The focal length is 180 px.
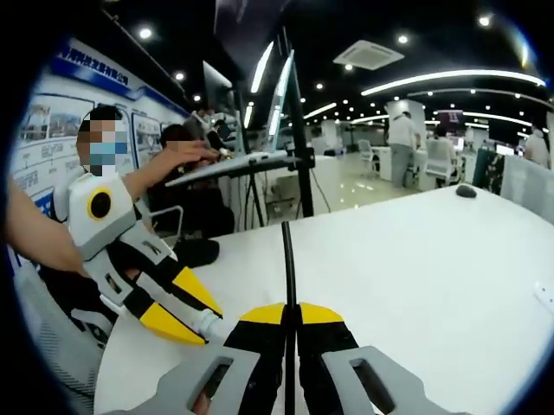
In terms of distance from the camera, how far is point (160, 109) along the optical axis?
2.197 m

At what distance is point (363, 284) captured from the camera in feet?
0.679

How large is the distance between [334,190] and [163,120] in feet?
9.780

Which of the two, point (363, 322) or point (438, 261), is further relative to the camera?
point (438, 261)

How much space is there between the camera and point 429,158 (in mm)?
2280

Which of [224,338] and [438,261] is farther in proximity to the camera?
[438,261]

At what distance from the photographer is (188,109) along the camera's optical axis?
328.6 cm

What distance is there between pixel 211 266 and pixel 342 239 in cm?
23.6

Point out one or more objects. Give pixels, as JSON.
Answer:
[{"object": "cable", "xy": [288, 251]}]

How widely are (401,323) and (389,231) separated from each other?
0.718 feet

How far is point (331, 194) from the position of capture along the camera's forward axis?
1.883m

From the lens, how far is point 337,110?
182.67 inches

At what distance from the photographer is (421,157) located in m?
2.529

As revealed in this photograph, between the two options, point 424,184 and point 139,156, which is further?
point 424,184

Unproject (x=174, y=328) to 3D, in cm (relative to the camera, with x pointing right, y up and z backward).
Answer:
(-7.5, -7.9, -9.1)

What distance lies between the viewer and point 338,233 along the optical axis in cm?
34.7

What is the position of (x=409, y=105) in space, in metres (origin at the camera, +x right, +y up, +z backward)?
(3.577, 3.108, -3.651)

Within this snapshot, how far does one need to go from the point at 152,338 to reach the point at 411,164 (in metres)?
3.990
